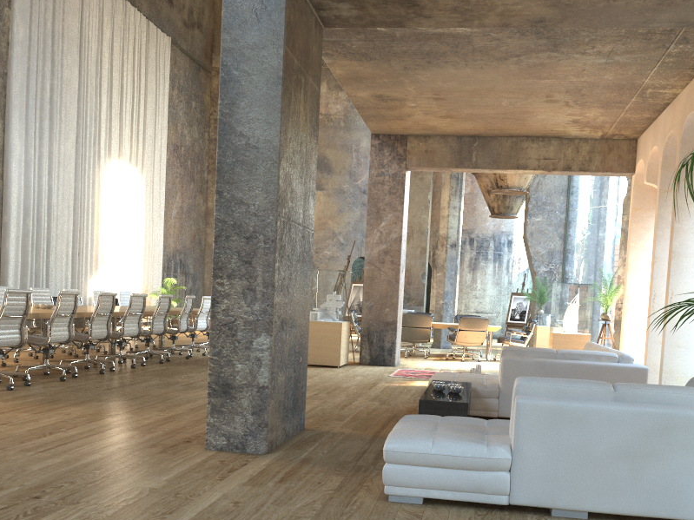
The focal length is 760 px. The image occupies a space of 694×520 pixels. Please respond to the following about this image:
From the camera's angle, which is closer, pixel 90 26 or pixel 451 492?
pixel 451 492

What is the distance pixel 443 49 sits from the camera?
8566mm

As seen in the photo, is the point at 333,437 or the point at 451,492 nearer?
the point at 451,492

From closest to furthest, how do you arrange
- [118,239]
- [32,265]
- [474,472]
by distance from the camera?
1. [474,472]
2. [32,265]
3. [118,239]

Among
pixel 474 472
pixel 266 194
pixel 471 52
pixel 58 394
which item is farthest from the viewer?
pixel 471 52

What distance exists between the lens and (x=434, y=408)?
18.5ft

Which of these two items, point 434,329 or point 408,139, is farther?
point 434,329

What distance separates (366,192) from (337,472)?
22.9m

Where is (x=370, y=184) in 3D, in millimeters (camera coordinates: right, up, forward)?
(396, 1242, 12966)

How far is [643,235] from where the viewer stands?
40.0ft

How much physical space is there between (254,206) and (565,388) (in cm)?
242

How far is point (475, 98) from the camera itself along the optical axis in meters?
10.5

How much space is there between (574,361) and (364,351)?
6047 mm

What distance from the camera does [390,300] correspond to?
12.8 metres

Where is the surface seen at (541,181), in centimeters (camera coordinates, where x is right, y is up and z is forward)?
(474, 188, 1879)

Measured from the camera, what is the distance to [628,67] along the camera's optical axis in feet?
28.8

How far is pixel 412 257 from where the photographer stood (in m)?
19.7

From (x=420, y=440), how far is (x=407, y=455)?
0.11 metres

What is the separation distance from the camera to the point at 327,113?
88.8 feet

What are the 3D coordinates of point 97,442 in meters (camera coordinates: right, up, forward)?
(-1.75, -1.28, 5.30)

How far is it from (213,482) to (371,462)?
1.19 meters

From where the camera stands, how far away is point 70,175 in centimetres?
1861

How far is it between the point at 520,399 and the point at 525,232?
1558 centimetres
